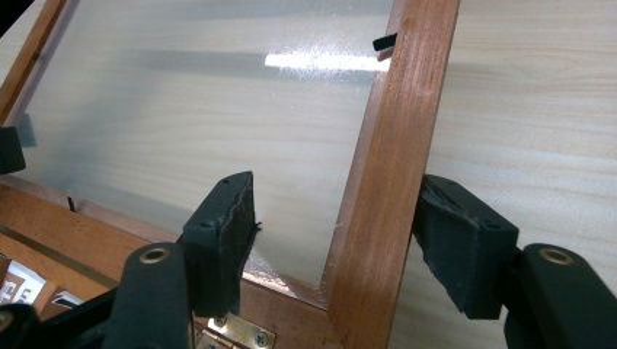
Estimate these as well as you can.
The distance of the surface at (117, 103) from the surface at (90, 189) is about 7.7 cm.
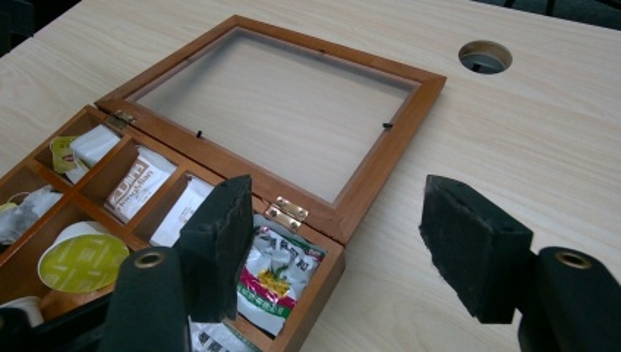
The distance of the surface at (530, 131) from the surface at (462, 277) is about 25.3 cm.
